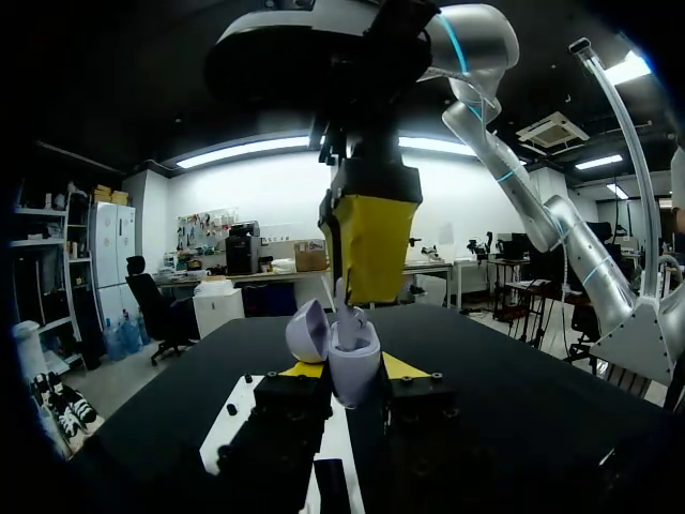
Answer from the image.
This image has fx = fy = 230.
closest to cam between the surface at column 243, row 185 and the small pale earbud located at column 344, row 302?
The small pale earbud located at column 344, row 302
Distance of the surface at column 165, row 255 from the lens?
Around 261cm
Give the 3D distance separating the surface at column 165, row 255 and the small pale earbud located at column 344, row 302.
Around 397cm
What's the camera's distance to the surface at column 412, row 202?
Around 7cm
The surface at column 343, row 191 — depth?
Around 7cm
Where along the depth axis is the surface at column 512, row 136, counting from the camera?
Around 261cm
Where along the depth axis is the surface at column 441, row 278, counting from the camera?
Around 273cm
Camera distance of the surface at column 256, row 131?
Around 254cm
